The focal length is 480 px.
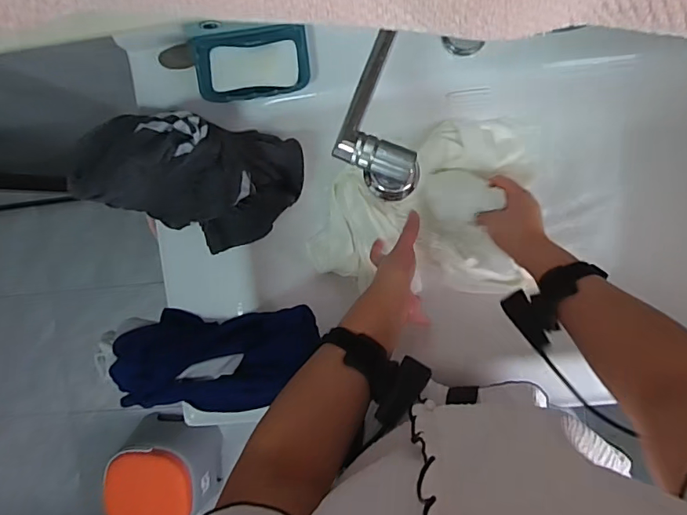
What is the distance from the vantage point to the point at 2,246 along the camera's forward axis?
57.54 inches

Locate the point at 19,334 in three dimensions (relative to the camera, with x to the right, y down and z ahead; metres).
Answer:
(-0.976, 0.233, 1.451)

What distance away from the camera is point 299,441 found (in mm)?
405

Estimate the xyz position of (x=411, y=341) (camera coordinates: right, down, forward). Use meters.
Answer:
(0.090, 0.111, 0.636)

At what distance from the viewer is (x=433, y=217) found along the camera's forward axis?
0.659 meters

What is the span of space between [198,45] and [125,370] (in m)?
0.387

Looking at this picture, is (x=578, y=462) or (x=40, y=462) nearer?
(x=578, y=462)

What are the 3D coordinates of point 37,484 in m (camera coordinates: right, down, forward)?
(-1.008, 0.747, 1.583)

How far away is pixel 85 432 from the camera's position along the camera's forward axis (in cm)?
158.4

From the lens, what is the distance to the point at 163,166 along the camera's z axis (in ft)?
1.646

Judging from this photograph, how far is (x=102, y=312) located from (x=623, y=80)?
150.0 cm

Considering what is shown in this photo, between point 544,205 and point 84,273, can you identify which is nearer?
point 544,205

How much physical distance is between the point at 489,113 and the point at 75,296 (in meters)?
1.337

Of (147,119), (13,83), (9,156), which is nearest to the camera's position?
(147,119)

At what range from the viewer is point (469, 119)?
662mm

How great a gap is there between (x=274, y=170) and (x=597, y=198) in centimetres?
44.6

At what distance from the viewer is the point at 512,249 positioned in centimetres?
57.1

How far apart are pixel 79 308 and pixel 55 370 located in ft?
0.668

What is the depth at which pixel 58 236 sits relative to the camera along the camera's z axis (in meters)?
1.526

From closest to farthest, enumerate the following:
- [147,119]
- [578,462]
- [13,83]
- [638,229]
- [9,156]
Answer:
[578,462]
[147,119]
[638,229]
[13,83]
[9,156]

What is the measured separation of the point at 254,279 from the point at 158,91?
0.256m

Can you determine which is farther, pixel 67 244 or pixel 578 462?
pixel 67 244

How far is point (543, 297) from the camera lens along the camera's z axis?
1.719 feet
